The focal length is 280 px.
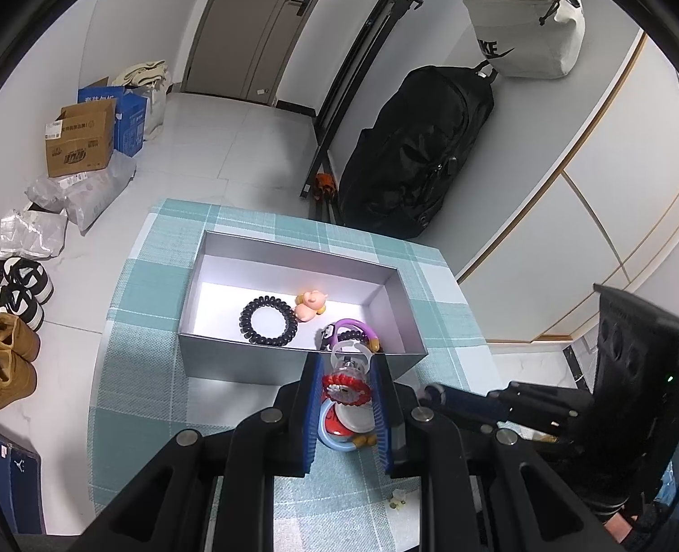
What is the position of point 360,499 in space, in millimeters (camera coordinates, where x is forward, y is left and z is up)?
(159, -15, -167)

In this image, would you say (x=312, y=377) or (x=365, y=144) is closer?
(x=312, y=377)

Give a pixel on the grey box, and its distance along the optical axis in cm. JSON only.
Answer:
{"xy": [246, 357], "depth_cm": 16.3}

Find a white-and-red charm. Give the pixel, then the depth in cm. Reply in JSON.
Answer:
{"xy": [341, 432], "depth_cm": 18.9}

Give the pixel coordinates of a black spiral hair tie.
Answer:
(269, 321)

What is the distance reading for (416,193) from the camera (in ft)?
1.70

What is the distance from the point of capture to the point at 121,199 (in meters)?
0.77

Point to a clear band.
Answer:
[346, 384]

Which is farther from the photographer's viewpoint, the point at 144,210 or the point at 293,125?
the point at 293,125

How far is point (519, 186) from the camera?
1.288 ft

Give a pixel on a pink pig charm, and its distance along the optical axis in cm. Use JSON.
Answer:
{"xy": [312, 305], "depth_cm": 25.2}

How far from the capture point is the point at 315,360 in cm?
10.9

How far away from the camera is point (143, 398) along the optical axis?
5.82 inches

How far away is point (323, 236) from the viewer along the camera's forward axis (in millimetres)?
361

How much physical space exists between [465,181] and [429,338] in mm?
378

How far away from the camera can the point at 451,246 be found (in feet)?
1.78

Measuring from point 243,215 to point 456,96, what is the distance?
16.36 inches

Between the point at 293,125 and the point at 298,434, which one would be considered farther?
the point at 293,125

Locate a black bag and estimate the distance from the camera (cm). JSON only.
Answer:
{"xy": [413, 145], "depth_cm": 46.0}

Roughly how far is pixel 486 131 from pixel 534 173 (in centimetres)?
16.1

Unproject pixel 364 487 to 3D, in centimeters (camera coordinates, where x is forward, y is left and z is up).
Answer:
(16.7, -1.8, -16.1)

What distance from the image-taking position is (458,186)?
536 millimetres

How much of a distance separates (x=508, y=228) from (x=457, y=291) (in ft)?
0.57
